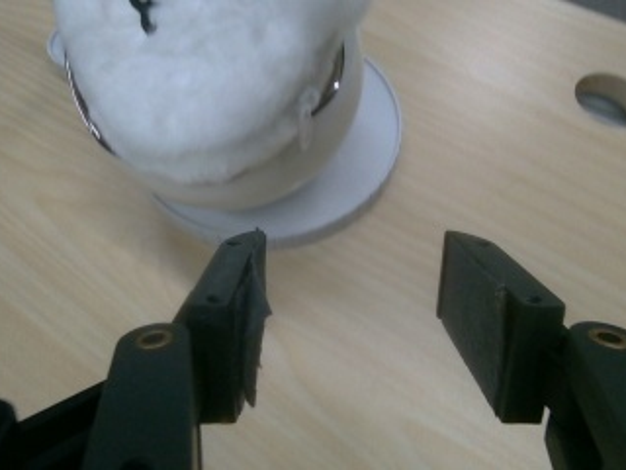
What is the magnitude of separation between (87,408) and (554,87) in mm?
332

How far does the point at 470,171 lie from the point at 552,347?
0.209 metres

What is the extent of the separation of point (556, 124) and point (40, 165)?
0.332m

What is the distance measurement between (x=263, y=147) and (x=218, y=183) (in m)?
0.030

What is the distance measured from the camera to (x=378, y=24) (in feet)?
1.045

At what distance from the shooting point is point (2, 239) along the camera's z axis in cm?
24.2

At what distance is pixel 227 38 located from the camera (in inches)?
5.69

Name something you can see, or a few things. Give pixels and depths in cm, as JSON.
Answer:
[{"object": "plush", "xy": [202, 89], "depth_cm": 15.0}]

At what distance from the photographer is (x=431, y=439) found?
0.199 m

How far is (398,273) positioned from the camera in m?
0.234

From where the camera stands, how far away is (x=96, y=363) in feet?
0.698

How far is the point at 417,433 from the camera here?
200mm

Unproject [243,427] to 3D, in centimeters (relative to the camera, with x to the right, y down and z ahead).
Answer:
(-3.3, 9.1, 20.1)

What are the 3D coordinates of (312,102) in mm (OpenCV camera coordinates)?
(0, -47, 150)

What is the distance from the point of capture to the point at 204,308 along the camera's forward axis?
6.9 centimetres

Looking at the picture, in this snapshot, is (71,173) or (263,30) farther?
(71,173)

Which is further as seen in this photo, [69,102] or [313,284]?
[69,102]

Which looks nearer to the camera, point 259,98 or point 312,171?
point 259,98
